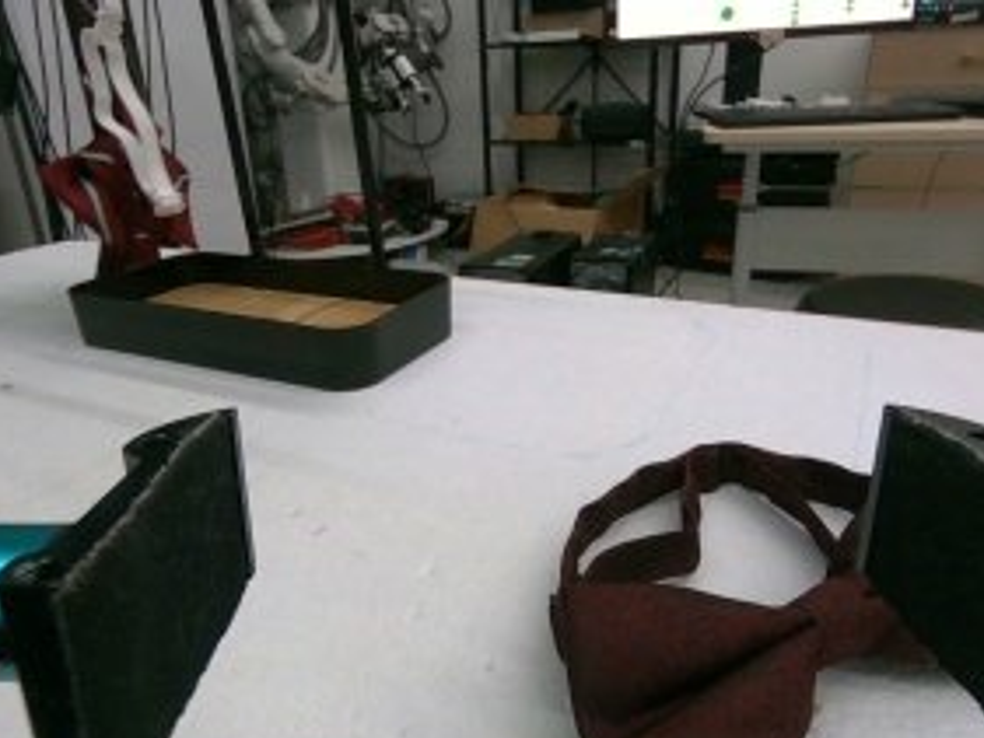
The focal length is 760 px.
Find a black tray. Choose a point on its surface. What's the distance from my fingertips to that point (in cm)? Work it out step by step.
Where the fingertips would meet: pixel (535, 476), depth ≈ 11.2 cm
Black tray: pixel (337, 358), depth ≈ 33.6 cm
Forward = object depth − fingertip depth = 33.6 − 11.2 = 22.4 cm
Right of the fingertips ≈ -6.9 cm
Down from the fingertips ≈ -3.6 cm
Straight-line distance = √(forward² + right² + down²) = √(22.4² + (-6.9)² + (-3.6)²) = 23.7 cm
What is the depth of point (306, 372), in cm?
34.7
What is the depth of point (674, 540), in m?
0.21
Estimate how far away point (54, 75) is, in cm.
135.2
